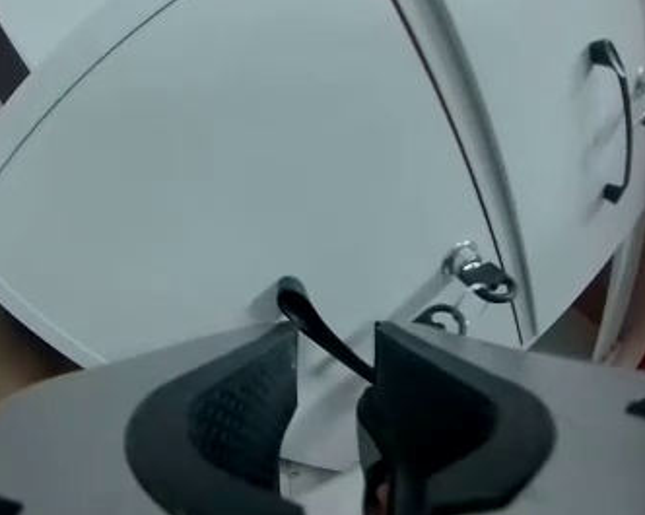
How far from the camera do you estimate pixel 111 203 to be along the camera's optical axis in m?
0.081

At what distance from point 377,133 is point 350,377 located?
13.1cm

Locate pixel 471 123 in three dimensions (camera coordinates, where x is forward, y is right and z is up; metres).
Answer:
(0.098, 0.059, 0.050)

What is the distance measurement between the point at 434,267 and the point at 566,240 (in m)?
0.111

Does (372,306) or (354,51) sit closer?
(354,51)

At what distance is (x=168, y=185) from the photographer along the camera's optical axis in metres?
0.083

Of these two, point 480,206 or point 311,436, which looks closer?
point 480,206

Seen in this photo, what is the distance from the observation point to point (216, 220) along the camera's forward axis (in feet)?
0.309

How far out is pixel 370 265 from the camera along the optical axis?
123 millimetres

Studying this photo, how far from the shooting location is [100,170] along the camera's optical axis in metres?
0.075

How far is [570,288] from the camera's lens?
202mm

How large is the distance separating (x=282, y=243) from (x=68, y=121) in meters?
0.080

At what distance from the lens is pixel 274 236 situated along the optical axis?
0.339 ft

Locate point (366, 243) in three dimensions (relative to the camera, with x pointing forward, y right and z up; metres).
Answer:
(0.116, 0.017, 0.005)

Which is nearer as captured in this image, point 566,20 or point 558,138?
point 566,20

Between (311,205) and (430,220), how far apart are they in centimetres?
5.3

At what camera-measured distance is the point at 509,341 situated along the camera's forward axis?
21.0 cm
